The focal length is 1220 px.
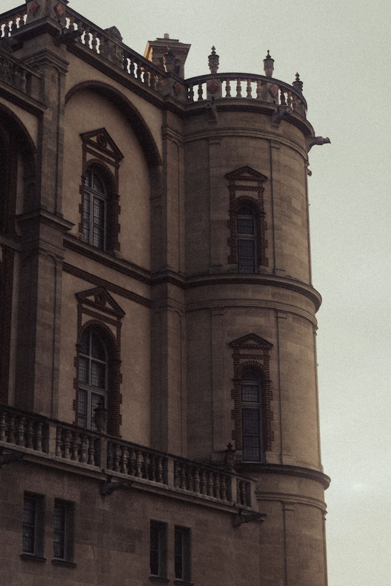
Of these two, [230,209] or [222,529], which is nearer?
[222,529]

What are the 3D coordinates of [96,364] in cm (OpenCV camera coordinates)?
(-310, 225, 3826)

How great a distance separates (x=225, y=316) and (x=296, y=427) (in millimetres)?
4357

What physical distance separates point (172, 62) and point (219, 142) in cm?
432

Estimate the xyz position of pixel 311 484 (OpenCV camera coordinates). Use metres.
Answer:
(3.80, 6.25, 40.04)

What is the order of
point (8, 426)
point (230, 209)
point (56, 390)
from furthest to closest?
point (230, 209), point (56, 390), point (8, 426)

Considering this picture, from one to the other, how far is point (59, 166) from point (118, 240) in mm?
3927

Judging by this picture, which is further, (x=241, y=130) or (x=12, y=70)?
(x=241, y=130)

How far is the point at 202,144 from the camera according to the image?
143 feet

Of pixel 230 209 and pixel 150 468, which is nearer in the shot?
pixel 150 468

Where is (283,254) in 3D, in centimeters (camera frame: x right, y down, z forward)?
(304, -134, 4232)

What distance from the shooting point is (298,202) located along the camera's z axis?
4395 cm

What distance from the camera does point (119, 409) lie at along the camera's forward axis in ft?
125

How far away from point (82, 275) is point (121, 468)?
7.79 m

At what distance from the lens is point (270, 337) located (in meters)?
40.8

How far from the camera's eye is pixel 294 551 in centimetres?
3835

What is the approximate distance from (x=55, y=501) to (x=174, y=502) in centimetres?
500

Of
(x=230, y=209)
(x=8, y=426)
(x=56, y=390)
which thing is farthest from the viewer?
(x=230, y=209)

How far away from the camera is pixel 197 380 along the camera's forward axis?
40457 millimetres

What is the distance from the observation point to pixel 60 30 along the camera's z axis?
125 feet

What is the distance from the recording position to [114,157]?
1609 inches

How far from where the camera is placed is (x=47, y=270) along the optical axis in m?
35.5

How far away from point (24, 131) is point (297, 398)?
12.7 metres
